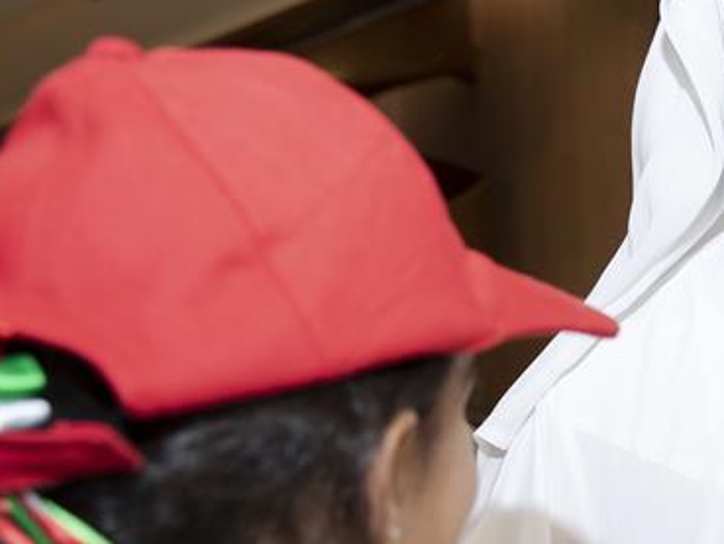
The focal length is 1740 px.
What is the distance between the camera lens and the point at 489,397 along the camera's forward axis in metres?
12.9

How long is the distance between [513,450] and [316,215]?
3.32ft

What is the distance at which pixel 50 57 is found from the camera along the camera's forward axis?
16.4 metres

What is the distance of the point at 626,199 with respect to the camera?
12.4 m

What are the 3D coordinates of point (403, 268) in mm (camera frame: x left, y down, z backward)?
(-24, -2, -1017)

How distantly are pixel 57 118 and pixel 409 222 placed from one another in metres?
0.21

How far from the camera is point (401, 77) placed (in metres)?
14.1

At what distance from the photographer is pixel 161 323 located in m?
0.96

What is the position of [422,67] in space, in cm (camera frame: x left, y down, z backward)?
(-49, -162, -1404)

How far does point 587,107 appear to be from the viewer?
13.3m

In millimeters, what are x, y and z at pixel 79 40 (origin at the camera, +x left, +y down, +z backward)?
(2452, -2011, -15800)

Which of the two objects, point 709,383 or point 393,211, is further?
point 709,383

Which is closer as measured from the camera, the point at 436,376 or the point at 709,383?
the point at 436,376

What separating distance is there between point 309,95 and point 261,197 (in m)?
0.09

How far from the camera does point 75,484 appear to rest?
1.03 meters

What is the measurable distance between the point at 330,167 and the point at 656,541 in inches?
39.0

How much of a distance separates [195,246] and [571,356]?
103cm

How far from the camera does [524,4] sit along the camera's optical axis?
44.1 ft

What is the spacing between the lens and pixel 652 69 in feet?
7.03

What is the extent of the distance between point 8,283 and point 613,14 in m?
11.7

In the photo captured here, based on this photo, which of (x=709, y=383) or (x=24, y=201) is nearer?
(x=24, y=201)
